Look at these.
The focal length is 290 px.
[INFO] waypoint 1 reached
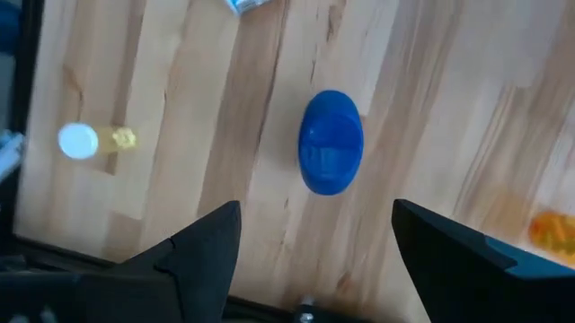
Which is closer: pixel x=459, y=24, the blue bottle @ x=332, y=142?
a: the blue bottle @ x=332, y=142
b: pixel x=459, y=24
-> a
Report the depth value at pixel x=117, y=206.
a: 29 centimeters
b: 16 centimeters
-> a
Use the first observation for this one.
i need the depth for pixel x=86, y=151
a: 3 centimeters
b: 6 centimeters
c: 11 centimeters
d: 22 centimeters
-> d
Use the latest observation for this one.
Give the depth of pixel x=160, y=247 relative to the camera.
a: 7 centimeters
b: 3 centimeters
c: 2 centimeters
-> a
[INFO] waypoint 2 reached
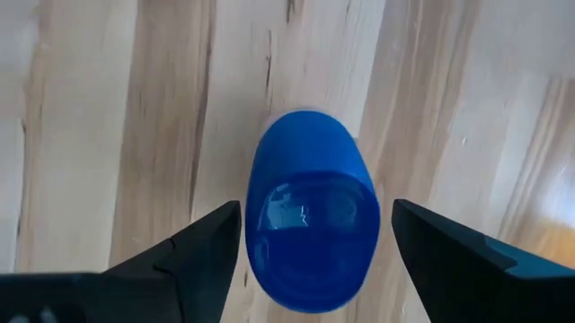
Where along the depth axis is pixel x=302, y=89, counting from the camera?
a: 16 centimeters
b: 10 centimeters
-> a
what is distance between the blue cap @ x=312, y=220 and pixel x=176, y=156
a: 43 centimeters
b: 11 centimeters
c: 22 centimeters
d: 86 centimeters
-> b
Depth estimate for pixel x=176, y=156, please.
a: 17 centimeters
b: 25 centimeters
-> a
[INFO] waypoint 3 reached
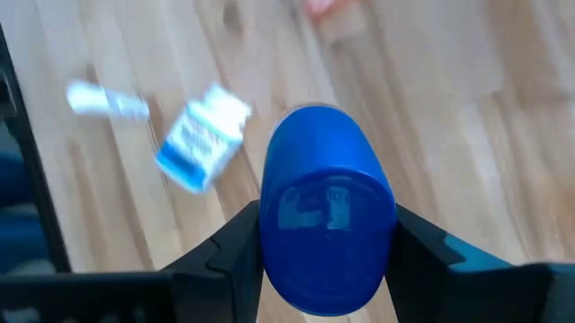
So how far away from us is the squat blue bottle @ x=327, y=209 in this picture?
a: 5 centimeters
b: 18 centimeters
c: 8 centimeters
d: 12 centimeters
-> c
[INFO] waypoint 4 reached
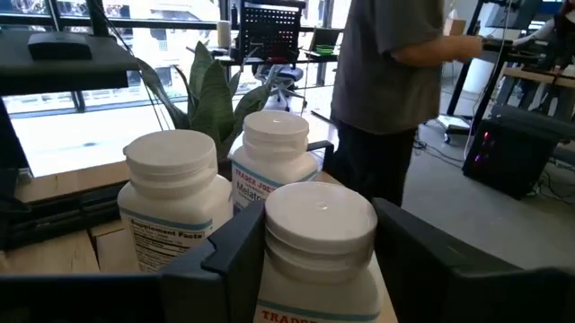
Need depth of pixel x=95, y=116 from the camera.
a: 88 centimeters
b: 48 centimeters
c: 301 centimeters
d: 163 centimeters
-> c
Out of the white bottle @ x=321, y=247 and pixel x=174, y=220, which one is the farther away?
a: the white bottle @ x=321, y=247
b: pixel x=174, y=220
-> b
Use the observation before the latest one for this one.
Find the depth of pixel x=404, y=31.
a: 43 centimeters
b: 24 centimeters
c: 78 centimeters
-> b
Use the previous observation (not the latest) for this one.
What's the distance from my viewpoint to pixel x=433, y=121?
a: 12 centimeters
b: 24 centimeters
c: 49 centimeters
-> b
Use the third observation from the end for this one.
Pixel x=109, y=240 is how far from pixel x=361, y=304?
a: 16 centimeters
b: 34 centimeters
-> a
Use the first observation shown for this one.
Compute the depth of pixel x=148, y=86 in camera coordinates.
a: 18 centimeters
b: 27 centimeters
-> b
